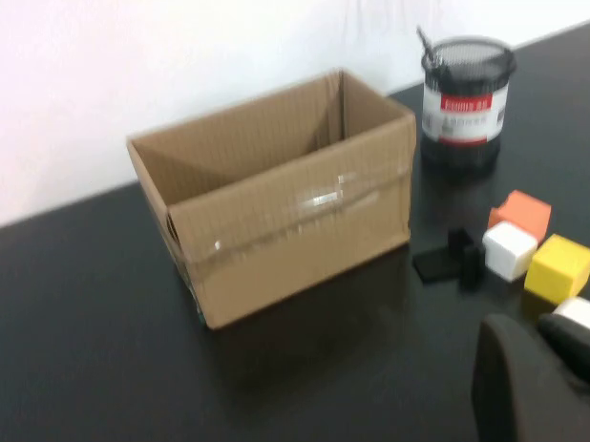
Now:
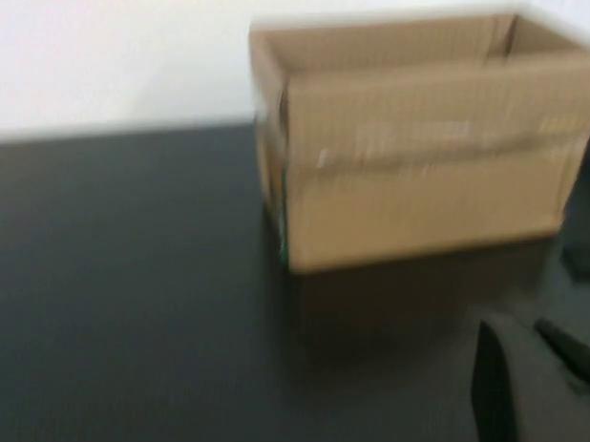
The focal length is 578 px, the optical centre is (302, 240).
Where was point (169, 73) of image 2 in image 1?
[62, 159]
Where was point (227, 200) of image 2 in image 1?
[144, 273]
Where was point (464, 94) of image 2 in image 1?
[305, 179]
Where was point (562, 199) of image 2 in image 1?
[405, 218]
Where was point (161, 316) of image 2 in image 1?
[115, 400]
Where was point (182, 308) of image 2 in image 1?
[130, 388]
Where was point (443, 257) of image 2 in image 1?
[326, 286]
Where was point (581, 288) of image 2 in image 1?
[429, 289]
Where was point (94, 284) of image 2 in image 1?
[52, 384]
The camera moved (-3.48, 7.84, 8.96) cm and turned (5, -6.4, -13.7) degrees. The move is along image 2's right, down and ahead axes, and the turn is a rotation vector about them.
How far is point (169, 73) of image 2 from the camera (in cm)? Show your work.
In image 1: (62, 159)
Lens distortion: small
Without the rotation = (62, 159) rotated by (-5, 6.4, 13.7) degrees = (155, 167)
Disparity in y = 167 - 73 = 94 px
Pixels from centre = 167 - 240 = -73 px
Depth = (focal length × move down - pixels from centre × move ahead) / disparity = (578 × 7.84 - (-73) × 8.96) / 94 = (4531.52 - (-654.08)) / 94 = 5185.6 / 94 = 55.2 cm
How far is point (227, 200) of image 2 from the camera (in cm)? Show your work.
In image 1: (144, 273)
Lens distortion: small
Without the rotation = (144, 273) rotated by (-5, 6.4, 13.7) degrees = (201, 292)
Disparity in y = 292 - 200 = 92 px
Pixels from centre = 292 - 240 = 52 px
Depth = (focal length × move down - pixels from centre × move ahead) / disparity = (578 × 7.84 - 52 × 8.96) / 92 = (4531.52 - 465.92) / 92 = 4065.6 / 92 = 44.2 cm
